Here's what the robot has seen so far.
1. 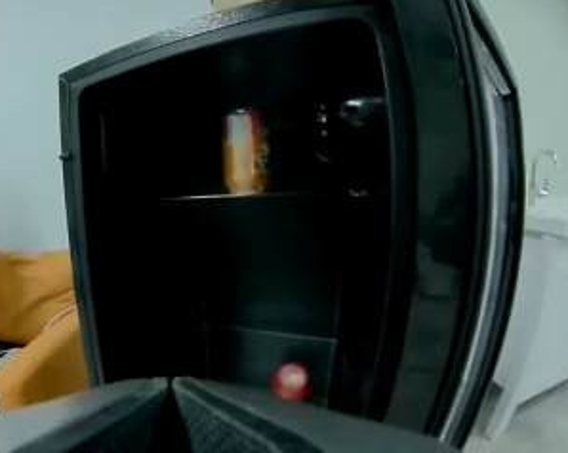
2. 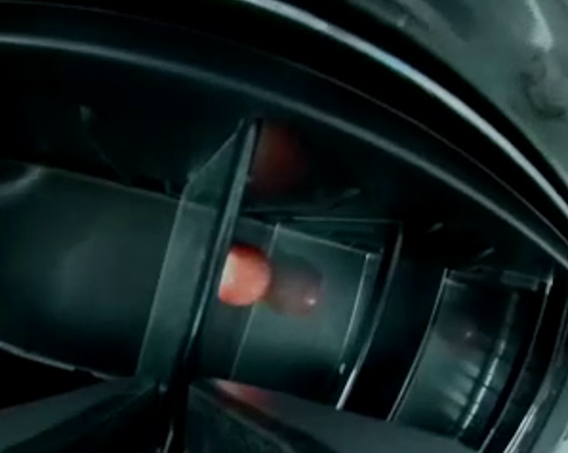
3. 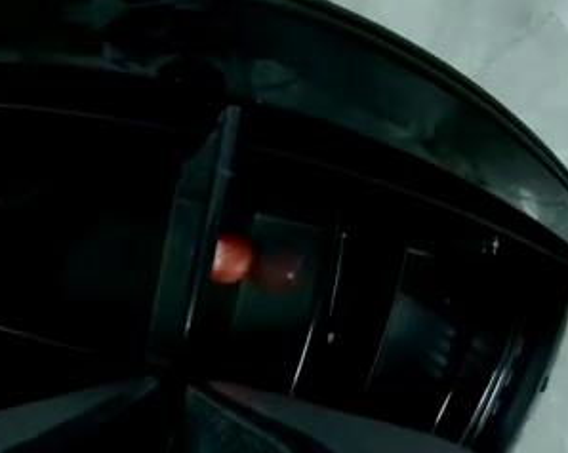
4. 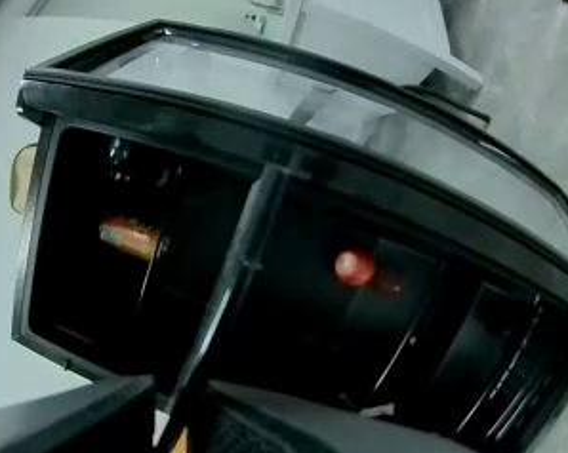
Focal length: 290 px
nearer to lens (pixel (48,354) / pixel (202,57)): pixel (48,354)
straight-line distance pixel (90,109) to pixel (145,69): 159 millimeters
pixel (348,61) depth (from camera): 1126 millimeters
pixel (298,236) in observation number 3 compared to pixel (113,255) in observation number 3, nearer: pixel (113,255) in observation number 3
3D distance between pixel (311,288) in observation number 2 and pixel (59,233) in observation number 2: 326 millimeters
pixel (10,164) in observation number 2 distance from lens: 248 millimeters
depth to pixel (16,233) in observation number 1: 838 millimeters
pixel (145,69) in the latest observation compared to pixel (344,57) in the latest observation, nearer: pixel (145,69) in the latest observation
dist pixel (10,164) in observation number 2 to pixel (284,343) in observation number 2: 457 millimeters
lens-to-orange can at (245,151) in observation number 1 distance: 356 millimeters
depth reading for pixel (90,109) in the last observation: 226 millimeters
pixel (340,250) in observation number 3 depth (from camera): 538 millimeters
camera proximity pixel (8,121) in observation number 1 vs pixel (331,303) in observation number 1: pixel (331,303) in observation number 1
